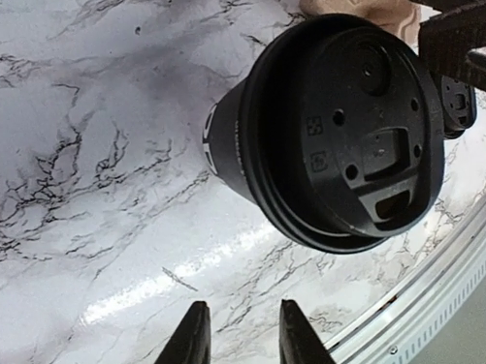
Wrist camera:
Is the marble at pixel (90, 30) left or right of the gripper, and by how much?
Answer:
left 93 millimetres
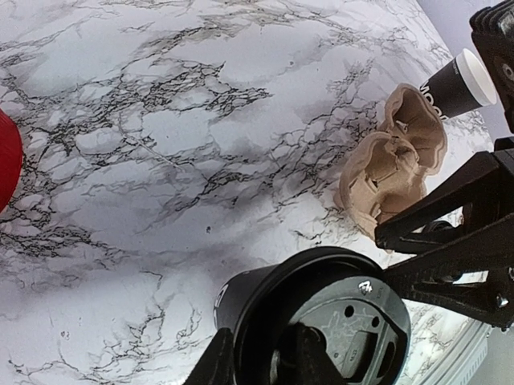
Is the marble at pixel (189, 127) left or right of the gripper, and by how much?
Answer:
left 62 millimetres
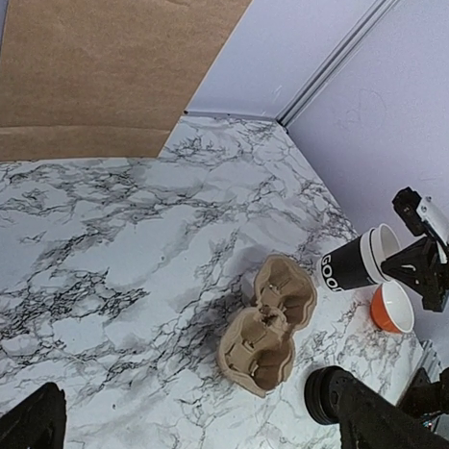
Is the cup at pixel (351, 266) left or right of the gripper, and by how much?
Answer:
right 224 millimetres
